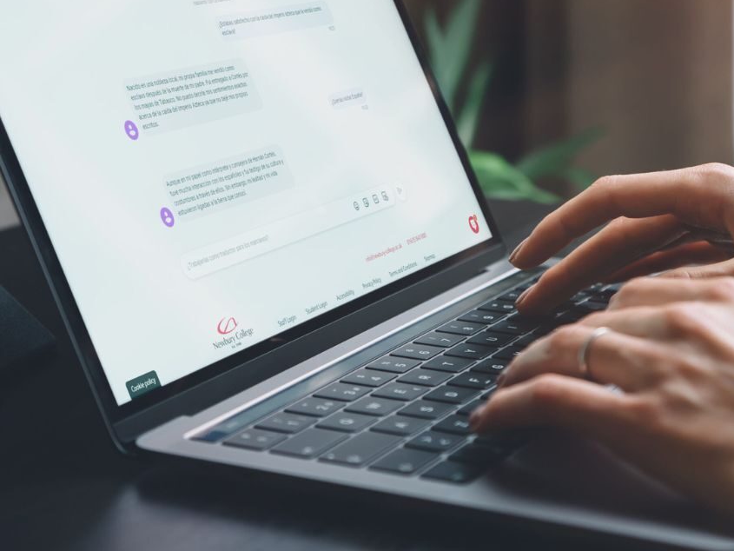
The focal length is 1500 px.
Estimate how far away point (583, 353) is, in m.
0.609
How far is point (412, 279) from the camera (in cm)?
80.2
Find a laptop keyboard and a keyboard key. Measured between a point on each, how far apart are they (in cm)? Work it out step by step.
Laptop keyboard: at (419, 398), depth: about 65.4 cm
Keyboard key: at (360, 449), depth: about 60.4 cm
Offset across the image: about 2.5 cm
Depth offset = 65.4 - 60.4 = 5.0 cm
Straight-line distance = sqrt(offset across the image^2 + depth offset^2) = sqrt(2.5^2 + 5.0^2) = 5.6 cm
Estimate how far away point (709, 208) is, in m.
0.761
